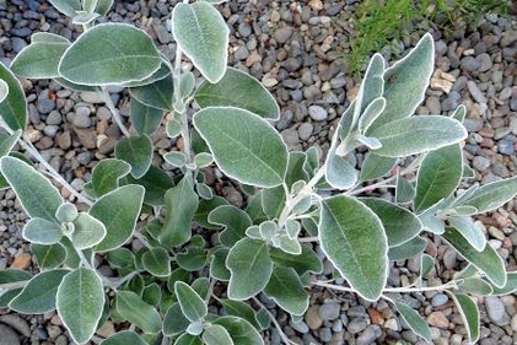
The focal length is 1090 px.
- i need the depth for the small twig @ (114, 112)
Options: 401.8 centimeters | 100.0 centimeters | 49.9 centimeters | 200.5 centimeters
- 100.0 centimeters
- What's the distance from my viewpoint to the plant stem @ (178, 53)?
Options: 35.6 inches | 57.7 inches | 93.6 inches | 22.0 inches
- 35.6 inches
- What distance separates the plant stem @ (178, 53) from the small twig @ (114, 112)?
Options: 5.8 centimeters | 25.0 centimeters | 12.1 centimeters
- 12.1 centimeters
